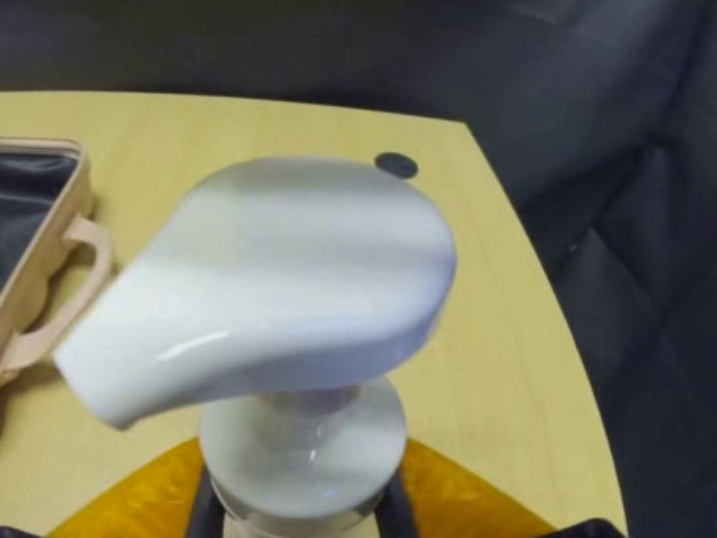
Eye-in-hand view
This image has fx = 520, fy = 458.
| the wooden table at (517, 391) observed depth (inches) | 17 |
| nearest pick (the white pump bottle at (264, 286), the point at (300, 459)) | white pump bottle at (264, 286) |
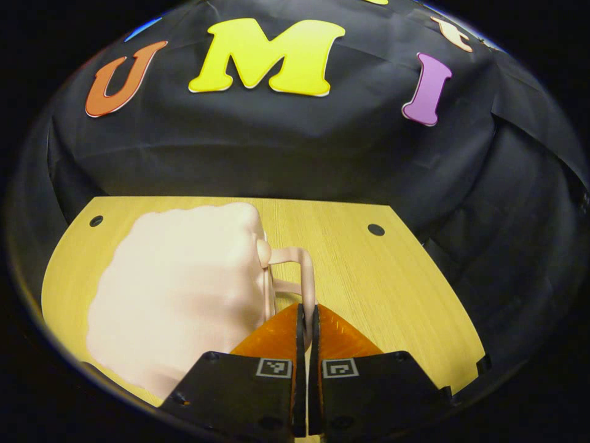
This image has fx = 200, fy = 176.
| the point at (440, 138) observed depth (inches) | 18 |
